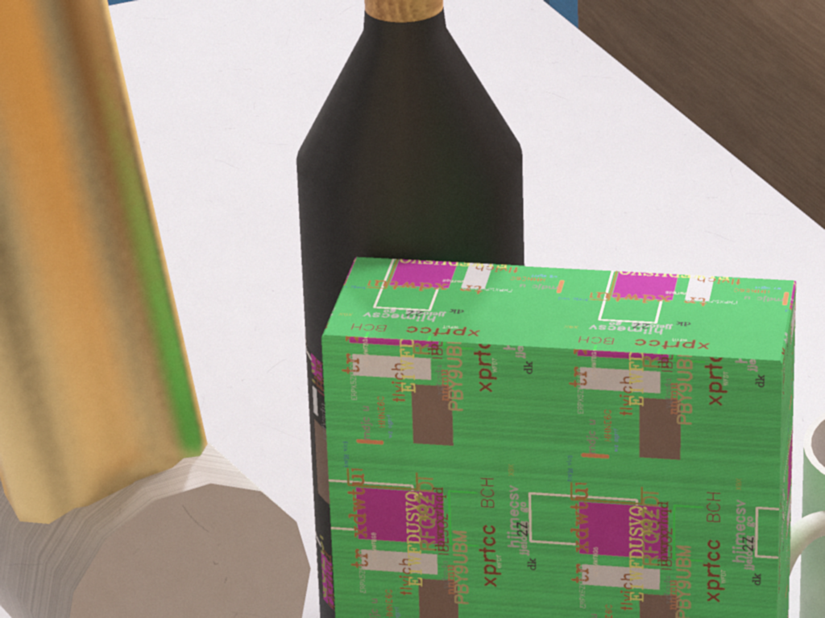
### For this image, determine the depth of the surface at (798,324). Use feet. Number only.
5.6

### Find the real distance, not the image one, between the surface at (726,607) and the surface at (557,574). Use feet. Number only.
0.2

### Of the surface at (645,130) and the surface at (557,574), which has the smaller depth?
surface at (557,574)

### Depth estimate for the surface at (467,195), please. Use feet. Number only.
4.3

### Say the depth of the surface at (317,529). Use feet. Number only.
4.6

### How far off is the surface at (412,220) from whoever took this picture? Use feet. Number only.
4.3

### Report the depth value at the surface at (726,607). Use feet. Number only.
4.2

